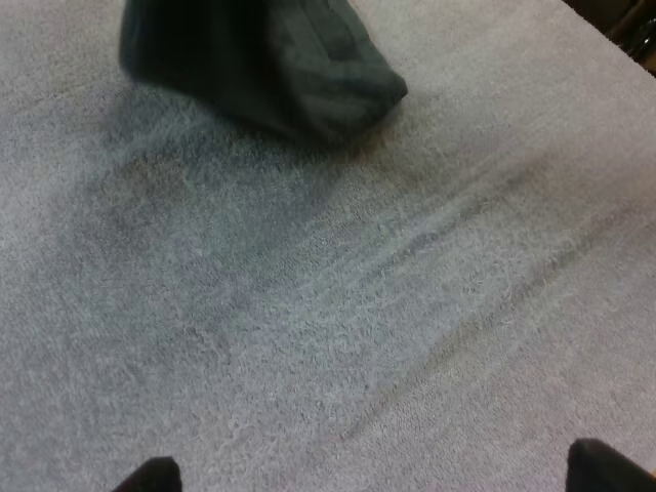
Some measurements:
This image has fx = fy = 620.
From the camera's point of view, is the surface at (611, 52) or the surface at (93, 422) farther away? -> I'd go with the surface at (611, 52).
Who is nearer to the camera, the surface at (621, 431) or the surface at (638, 189)? -> Pretty sure it's the surface at (621, 431).
What distance separates the surface at (457, 157) from the camera? -> 39.8 centimeters or so.
Now find how far the surface at (638, 189) is from the surface at (355, 174). -> Around 22.6 centimeters, point to point.
What distance is the surface at (234, 218) from the camera at? -> It's 32.7 centimeters away.
